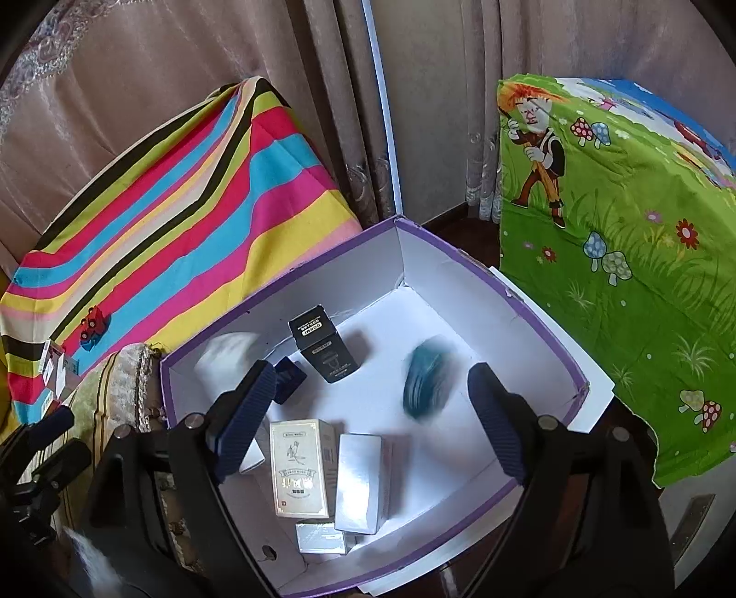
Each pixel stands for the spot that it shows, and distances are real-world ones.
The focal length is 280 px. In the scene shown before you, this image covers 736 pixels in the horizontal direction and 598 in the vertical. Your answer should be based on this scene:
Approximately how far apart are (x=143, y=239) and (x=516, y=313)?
1.882ft

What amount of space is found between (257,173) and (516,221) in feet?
1.47

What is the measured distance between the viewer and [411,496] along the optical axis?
0.22m

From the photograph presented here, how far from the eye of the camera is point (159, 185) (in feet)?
1.63

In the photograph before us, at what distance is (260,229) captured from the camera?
0.876 feet

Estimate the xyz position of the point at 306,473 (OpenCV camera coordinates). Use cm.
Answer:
(-5.6, 15.9, 19.9)

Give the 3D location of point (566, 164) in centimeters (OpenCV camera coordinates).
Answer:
(28.1, -17.7, 31.1)

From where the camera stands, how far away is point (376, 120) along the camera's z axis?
0.60 meters

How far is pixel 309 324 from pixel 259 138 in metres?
0.25

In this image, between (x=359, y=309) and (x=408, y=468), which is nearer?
(x=408, y=468)

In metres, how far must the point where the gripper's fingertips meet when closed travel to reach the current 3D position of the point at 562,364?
0.15

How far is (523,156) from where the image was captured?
0.38 meters

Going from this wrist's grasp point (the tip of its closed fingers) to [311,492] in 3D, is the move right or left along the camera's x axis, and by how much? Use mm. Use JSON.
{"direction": "left", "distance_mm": 52}

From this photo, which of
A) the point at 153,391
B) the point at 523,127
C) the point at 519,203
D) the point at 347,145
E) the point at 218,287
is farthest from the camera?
the point at 347,145

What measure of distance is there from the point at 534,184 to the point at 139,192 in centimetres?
85.3

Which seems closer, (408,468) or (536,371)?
(536,371)

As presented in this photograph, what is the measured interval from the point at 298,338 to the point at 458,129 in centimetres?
84.2

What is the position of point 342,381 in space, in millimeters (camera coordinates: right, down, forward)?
(-33, 103, 299)

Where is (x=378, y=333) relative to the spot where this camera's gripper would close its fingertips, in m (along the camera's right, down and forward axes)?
(0.006, 0.017, 0.198)

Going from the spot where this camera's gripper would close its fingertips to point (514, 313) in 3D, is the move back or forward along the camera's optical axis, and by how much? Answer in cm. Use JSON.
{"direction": "forward", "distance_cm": 7.9}

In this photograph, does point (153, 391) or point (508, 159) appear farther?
point (508, 159)

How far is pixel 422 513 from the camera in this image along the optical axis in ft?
0.67

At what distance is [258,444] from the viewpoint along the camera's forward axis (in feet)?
0.76

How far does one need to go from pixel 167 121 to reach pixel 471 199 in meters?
1.05

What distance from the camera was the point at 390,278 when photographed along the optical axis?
33.7cm

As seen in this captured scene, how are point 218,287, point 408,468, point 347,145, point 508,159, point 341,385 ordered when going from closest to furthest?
1. point 408,468
2. point 218,287
3. point 341,385
4. point 508,159
5. point 347,145

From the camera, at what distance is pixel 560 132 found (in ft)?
0.95
